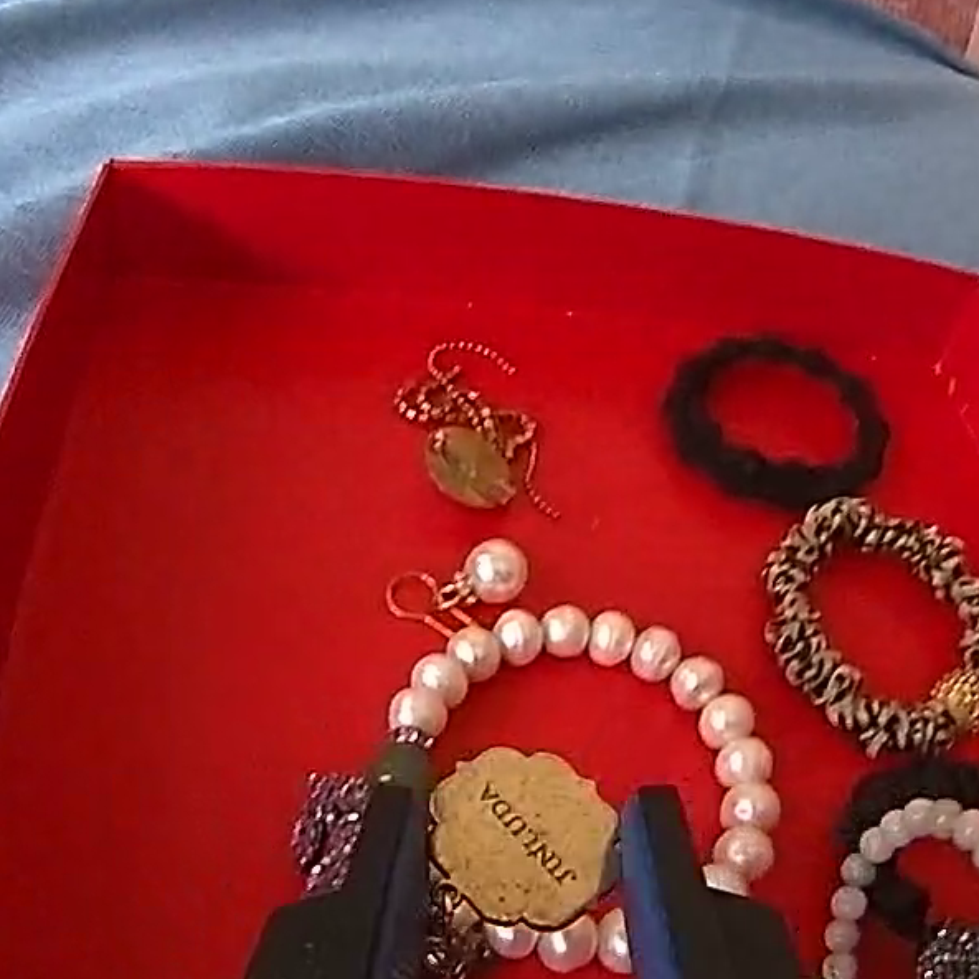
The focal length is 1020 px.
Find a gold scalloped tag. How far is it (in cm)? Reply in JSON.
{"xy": [520, 827], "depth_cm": 13.0}
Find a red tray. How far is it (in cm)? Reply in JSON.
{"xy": [200, 492], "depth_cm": 19.5}
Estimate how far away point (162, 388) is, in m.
0.21
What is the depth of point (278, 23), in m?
0.34
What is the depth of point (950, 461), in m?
0.25
